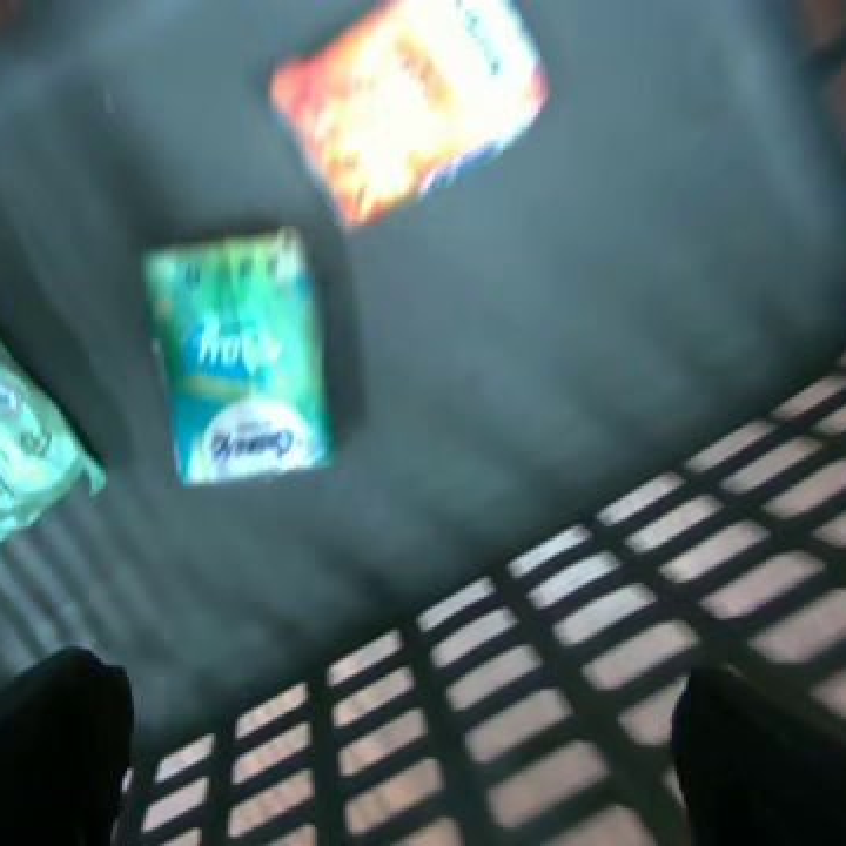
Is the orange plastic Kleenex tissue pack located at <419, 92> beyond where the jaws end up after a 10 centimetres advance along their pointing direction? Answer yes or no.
Yes.
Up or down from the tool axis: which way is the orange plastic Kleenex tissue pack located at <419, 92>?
Up.
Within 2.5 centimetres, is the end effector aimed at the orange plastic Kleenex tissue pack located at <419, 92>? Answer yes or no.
No.
